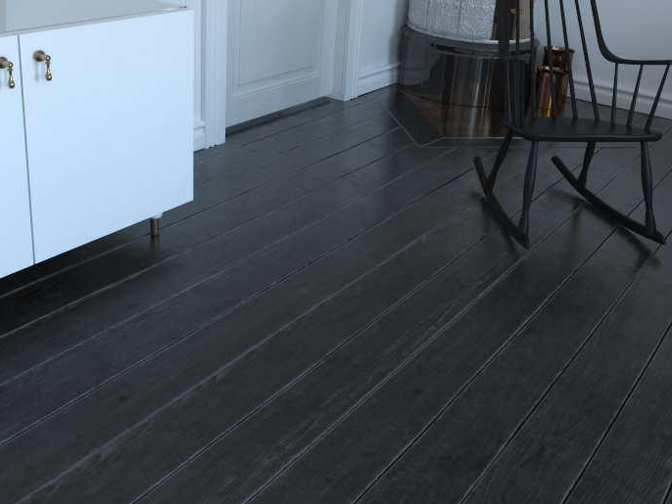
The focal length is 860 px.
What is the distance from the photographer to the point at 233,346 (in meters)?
2.26

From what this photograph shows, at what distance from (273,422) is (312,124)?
224cm

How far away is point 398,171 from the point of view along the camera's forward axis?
3504 mm

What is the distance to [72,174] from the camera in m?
2.36

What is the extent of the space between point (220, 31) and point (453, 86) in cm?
146

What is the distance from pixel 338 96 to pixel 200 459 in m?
2.85

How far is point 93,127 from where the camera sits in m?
2.37

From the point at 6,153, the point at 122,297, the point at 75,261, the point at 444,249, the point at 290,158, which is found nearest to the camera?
the point at 6,153

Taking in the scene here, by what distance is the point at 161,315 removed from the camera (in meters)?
2.38

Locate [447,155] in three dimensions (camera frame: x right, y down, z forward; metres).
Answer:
(0.49, -0.42, 3.74)

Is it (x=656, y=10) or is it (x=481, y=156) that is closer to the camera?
(x=481, y=156)

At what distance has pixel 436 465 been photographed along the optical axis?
1.88 meters

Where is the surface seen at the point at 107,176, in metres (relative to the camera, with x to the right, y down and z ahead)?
(-0.64, -0.21, 2.46)

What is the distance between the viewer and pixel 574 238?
301 centimetres

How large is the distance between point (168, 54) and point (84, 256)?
0.66m

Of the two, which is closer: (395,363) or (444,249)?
(395,363)

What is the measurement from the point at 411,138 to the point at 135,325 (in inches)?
76.6

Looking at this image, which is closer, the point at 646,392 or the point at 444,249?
the point at 646,392

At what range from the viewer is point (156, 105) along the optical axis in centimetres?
253

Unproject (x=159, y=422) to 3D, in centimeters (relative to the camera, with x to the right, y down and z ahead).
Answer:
(-39, 37, 197)

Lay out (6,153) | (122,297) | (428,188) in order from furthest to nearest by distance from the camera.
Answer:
1. (428,188)
2. (122,297)
3. (6,153)

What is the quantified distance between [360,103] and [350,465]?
2.81m

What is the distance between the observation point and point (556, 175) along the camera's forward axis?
3.59 metres
